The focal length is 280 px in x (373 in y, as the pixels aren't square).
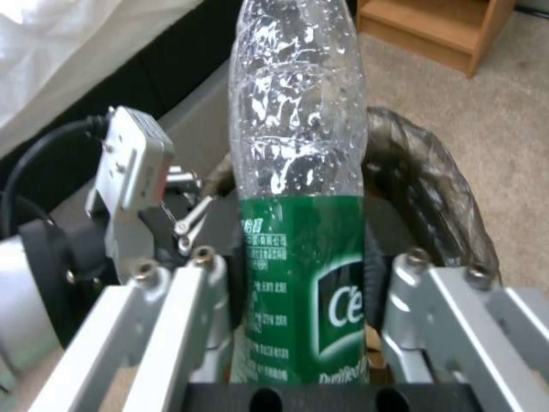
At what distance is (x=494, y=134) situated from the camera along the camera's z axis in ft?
2.218

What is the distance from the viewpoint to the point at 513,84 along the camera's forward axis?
0.736 m

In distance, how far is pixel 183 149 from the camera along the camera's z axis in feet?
2.381

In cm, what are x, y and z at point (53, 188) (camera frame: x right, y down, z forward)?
(-45.8, -2.4, 57.2)

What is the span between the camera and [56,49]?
1.473ft

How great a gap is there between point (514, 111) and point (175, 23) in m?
0.838

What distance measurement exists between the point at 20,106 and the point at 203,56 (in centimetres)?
36.1

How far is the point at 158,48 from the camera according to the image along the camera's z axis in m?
0.591

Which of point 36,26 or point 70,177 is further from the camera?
point 70,177

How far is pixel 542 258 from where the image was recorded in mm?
525

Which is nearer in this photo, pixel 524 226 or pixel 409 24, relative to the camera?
pixel 524 226

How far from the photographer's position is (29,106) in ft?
1.555

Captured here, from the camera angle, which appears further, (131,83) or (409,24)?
(409,24)

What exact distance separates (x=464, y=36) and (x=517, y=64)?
0.159 meters

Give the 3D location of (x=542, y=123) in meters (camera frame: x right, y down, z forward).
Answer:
(0.651, -0.146, 0.661)

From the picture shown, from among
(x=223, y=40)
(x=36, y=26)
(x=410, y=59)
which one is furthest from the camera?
(x=410, y=59)

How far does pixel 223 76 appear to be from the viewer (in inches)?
28.19

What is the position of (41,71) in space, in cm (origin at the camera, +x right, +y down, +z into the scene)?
(-38.3, -16.4, 45.4)

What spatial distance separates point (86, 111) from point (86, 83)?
5.9cm

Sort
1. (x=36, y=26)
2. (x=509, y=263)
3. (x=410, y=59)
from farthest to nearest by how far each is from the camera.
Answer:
(x=410, y=59) → (x=509, y=263) → (x=36, y=26)

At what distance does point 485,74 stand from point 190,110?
0.820 m

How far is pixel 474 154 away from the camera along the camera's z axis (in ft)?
2.175
